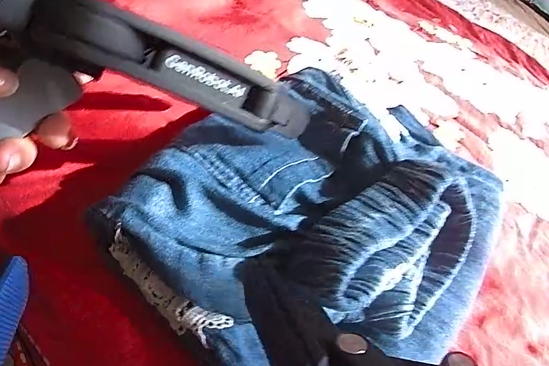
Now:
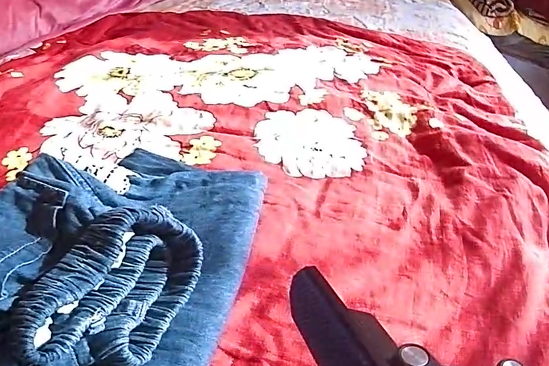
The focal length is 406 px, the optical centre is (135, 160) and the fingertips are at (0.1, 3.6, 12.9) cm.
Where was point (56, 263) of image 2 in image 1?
[355, 195]
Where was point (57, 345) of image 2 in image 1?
[360, 293]
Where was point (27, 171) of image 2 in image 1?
[303, 79]
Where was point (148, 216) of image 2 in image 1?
[458, 184]
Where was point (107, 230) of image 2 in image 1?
[425, 181]
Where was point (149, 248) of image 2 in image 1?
[443, 216]
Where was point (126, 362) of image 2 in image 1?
[395, 332]
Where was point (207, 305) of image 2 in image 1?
[458, 296]
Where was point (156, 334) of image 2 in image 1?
[420, 310]
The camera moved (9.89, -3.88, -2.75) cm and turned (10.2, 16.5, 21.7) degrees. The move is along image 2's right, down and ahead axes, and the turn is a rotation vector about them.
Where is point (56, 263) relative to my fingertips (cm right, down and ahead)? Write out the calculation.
Same point in image 1: (355, 195)
Lens distortion: too large to triangulate
Estimated depth ~ 22.8 cm
Right of the camera ~ -4.6 cm
Down from the camera ~ 6.0 cm
From the fingertips = (right, down, depth) - fingertips = (-4.6, 6.0, 22.8) - (0.1, 3.6, 12.9) = (-4.7, 2.4, 9.9) cm
Between the fingers? no
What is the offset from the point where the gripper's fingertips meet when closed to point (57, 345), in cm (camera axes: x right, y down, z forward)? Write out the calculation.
Same point in image 1: (360, 293)
Lens distortion: too large to triangulate
Estimated depth ~ 17.1 cm
Right of the camera ~ -3.6 cm
Down from the camera ~ 8.5 cm
From the fingertips = (right, down, depth) - fingertips = (-3.6, 8.5, 17.1) - (0.1, 3.6, 12.9) = (-3.7, 4.9, 4.2) cm
Between the fingers? no
